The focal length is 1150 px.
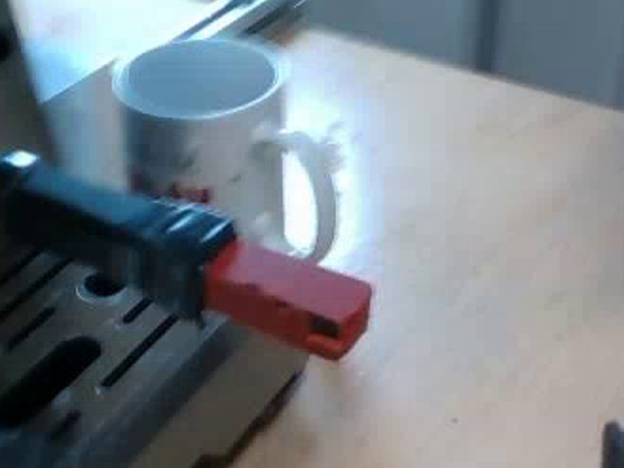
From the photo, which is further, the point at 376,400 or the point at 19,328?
the point at 376,400

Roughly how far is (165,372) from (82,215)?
111 mm

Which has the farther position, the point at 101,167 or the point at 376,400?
the point at 101,167

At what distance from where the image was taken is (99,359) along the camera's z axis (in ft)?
1.449

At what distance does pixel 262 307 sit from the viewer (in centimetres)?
31.8

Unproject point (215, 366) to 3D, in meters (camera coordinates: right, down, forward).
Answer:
(-0.038, 0.052, 0.445)

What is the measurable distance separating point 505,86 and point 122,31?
268mm

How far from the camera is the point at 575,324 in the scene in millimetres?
539

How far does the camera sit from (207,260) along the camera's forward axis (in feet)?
1.066

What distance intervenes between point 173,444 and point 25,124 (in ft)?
0.536

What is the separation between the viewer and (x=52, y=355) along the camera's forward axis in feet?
1.461

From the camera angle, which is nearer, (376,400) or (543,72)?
(376,400)

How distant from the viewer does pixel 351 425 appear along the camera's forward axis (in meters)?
0.489

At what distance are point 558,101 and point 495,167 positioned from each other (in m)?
0.087

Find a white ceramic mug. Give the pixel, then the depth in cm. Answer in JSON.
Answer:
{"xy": [219, 139], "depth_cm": 52.2}

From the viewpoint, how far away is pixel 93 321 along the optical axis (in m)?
0.459

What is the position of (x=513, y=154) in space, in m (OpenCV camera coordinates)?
(0.115, -0.046, 0.661)

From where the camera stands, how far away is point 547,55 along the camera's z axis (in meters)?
1.481
